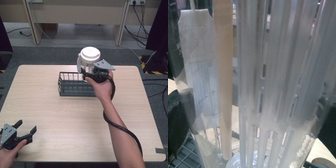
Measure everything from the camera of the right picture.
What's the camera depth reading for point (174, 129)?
Estimated at 2.6 inches.
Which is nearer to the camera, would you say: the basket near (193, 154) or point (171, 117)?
Looks like point (171, 117).
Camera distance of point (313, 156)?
Roughly 12.2 inches.
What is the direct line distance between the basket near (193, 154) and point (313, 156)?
~9.0 inches
